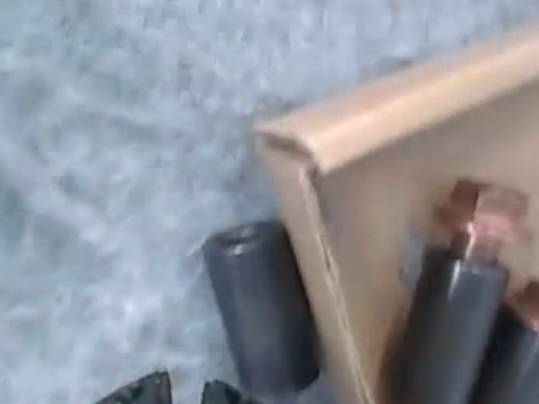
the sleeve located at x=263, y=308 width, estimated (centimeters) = 2
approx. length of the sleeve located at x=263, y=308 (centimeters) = 4
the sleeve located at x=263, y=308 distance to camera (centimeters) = 14
